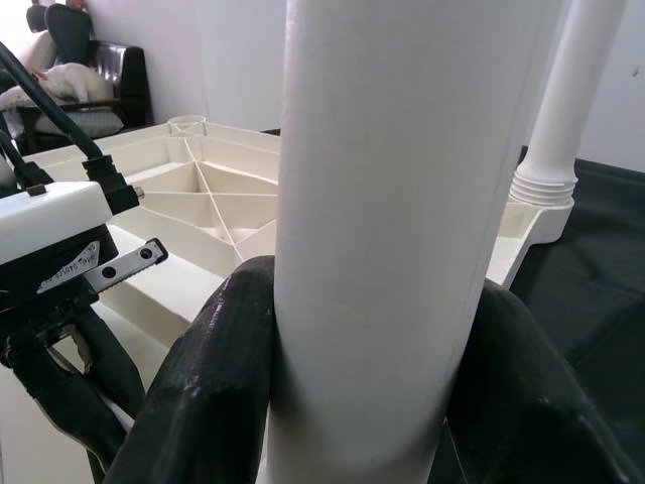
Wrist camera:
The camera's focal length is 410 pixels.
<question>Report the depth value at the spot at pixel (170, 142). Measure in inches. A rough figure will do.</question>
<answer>21 inches</answer>
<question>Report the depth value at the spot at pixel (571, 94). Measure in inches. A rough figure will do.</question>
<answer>12 inches</answer>
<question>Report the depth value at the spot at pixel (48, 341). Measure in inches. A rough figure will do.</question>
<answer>7 inches</answer>
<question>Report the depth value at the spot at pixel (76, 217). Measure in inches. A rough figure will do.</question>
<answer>6 inches</answer>
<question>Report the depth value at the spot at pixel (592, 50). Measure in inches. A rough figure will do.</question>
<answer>11 inches</answer>
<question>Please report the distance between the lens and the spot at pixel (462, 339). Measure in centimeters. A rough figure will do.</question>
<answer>6 centimeters</answer>
